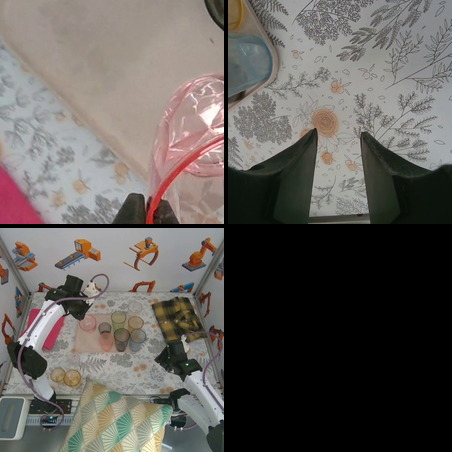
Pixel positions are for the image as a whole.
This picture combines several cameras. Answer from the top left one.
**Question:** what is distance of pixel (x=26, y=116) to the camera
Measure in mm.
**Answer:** About 379 millimetres

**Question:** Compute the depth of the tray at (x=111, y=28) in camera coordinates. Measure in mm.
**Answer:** About 340 millimetres

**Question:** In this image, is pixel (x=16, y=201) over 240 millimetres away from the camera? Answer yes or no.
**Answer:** Yes

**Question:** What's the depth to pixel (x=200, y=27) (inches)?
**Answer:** About 12.7 inches

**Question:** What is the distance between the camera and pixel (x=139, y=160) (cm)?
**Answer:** About 36.1 centimetres

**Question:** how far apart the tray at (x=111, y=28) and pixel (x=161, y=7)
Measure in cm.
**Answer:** About 4.7 centimetres

